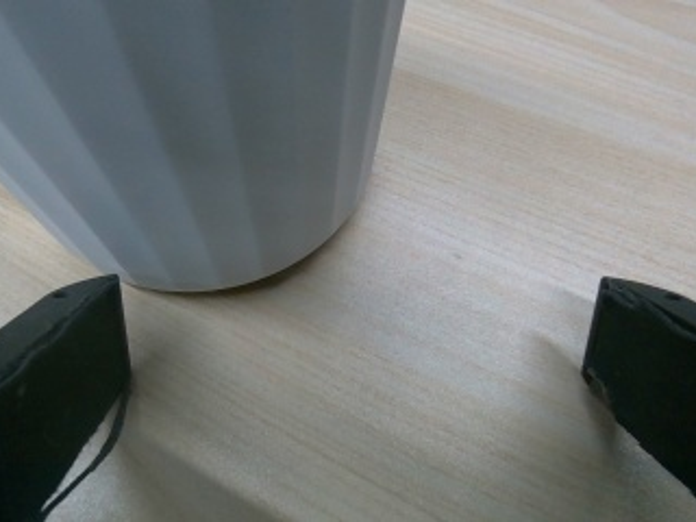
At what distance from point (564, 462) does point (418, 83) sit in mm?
104

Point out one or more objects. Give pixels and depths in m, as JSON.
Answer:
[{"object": "white fluted mug", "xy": [181, 131], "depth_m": 0.057}]

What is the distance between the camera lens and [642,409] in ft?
0.244

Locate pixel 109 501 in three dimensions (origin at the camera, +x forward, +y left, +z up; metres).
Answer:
(0.084, 0.044, -0.045)

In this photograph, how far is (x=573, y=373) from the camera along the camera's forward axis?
0.336 feet

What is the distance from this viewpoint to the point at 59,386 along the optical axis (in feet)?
0.205

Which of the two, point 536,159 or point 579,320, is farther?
point 536,159

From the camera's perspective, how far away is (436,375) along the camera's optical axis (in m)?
0.100

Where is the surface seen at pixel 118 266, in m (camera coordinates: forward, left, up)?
(0.088, 0.044, -0.001)

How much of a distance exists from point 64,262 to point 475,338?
95 millimetres

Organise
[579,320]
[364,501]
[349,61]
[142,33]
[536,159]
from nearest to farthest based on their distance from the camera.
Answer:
1. [142,33]
2. [349,61]
3. [364,501]
4. [579,320]
5. [536,159]

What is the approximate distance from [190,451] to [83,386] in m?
0.029

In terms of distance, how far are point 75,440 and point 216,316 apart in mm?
40

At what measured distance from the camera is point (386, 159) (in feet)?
0.412

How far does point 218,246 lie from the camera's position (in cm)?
8.2

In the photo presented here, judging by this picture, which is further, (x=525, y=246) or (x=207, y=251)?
(x=525, y=246)

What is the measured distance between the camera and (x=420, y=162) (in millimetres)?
126

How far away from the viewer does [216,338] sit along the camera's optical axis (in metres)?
0.100
